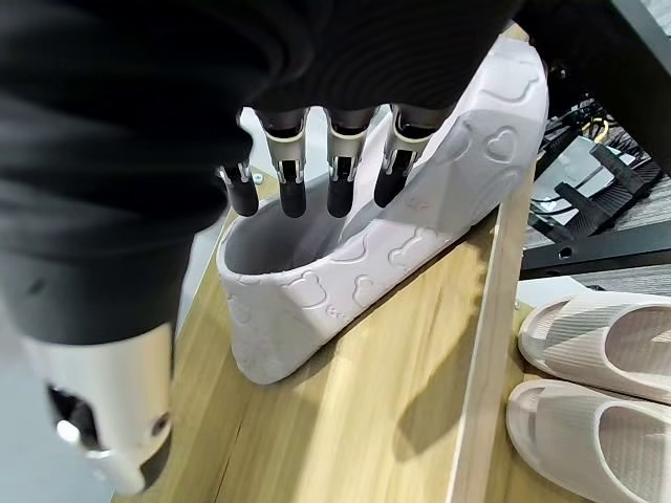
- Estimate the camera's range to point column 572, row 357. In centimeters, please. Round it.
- 28 cm
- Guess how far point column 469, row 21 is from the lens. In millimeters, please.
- 62 mm
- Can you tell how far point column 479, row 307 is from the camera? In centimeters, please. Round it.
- 11 cm
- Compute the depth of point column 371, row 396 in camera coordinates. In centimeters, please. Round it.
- 13 cm
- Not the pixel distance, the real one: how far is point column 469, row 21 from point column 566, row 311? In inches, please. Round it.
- 12 in
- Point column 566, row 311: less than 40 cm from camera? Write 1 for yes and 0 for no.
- 1
